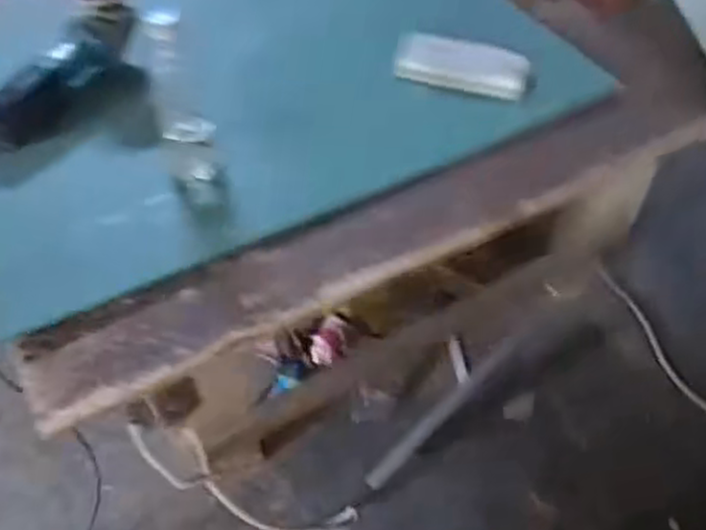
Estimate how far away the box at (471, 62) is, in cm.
94.8
